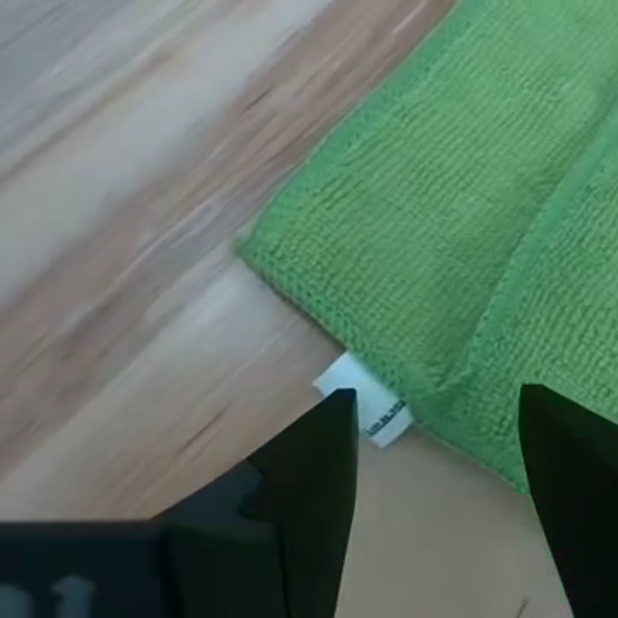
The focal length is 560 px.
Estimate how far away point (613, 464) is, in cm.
7.1
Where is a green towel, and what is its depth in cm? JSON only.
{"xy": [606, 215], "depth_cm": 13.6}
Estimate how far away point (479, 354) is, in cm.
12.5
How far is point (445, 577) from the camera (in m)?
0.12
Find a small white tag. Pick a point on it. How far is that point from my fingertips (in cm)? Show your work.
Where the fingertips would meet: at (435, 412), depth ≈ 11.0 cm
Small white tag: at (385, 418), depth ≈ 12.1 cm
Ahead = object depth − fingertip depth = 12.1 − 11.0 = 1.1 cm
Right of the fingertips ≈ -1.0 cm
Down from the fingertips ≈ 0.3 cm
Distance = √(ahead² + right² + down²) = √(1.1² + (-1.0)² + 0.3²) = 1.5 cm
